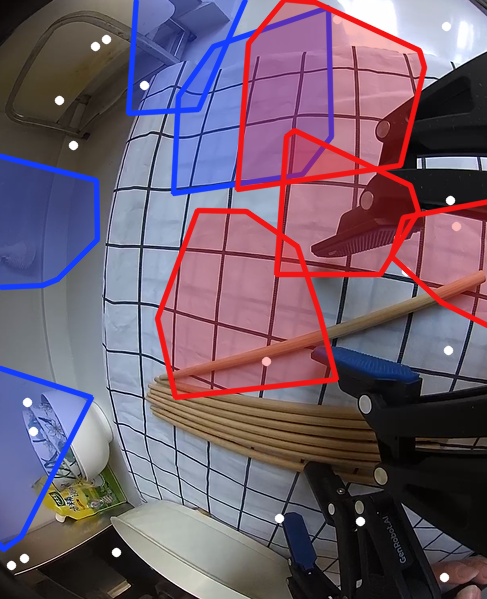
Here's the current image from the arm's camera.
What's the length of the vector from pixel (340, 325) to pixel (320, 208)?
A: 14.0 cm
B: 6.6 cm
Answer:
B
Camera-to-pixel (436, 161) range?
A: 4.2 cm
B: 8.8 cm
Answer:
B
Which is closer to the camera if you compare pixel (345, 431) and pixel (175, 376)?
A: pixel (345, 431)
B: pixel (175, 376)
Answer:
A
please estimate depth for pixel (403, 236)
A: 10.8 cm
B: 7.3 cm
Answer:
B
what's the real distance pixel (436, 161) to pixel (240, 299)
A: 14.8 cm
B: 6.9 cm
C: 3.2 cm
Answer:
A
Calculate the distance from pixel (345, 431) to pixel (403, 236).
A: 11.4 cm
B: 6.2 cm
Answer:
A
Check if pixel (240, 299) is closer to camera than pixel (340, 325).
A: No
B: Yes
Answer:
A
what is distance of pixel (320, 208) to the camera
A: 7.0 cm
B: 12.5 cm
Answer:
B
